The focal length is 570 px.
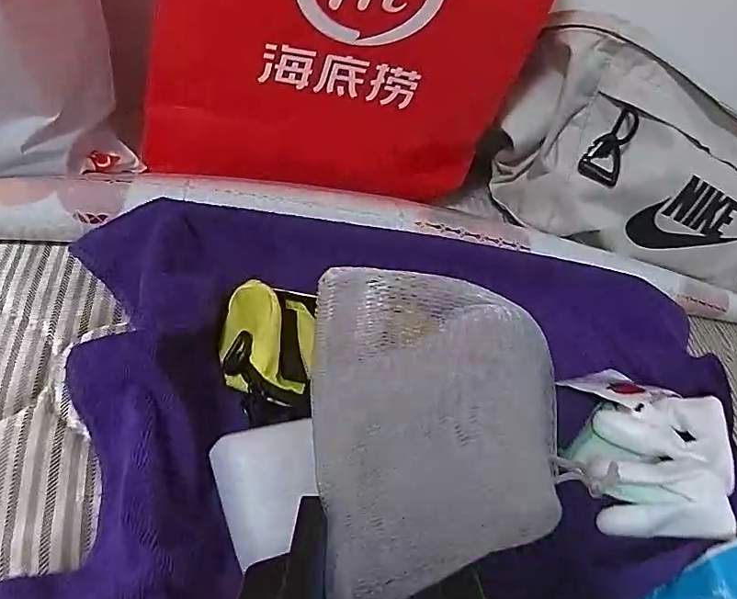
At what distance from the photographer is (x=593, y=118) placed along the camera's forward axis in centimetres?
38.3

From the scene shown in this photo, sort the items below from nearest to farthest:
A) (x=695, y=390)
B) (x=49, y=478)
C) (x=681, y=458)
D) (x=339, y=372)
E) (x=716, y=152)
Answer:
(x=339, y=372) → (x=49, y=478) → (x=681, y=458) → (x=695, y=390) → (x=716, y=152)

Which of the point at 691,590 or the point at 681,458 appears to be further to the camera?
the point at 681,458

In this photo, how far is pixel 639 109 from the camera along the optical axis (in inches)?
14.61

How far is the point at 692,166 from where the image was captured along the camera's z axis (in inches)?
15.30

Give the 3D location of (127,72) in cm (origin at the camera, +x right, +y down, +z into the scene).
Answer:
(-15.4, -15.3, 32.4)

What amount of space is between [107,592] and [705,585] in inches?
9.56

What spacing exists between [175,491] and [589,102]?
1.220 ft

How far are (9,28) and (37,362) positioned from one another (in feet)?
0.54

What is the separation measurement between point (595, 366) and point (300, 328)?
201mm

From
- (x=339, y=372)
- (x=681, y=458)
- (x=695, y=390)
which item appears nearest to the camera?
(x=339, y=372)

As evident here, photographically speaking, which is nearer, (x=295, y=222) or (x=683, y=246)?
(x=295, y=222)

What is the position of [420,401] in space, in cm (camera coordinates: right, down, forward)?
(0.9, 1.8, 9.9)

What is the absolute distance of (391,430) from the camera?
9.9 centimetres

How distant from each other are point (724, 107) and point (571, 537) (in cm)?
36.9

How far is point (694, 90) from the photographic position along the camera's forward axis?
14.74 inches

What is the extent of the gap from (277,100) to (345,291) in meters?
0.25

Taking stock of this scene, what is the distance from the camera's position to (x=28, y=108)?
252mm

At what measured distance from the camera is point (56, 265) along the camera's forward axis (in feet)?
0.89

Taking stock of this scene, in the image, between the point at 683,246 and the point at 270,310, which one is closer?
the point at 270,310

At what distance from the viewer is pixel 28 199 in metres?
0.26

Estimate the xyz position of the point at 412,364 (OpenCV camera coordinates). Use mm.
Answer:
(8, 12, 103)

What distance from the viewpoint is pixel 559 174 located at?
1.300ft
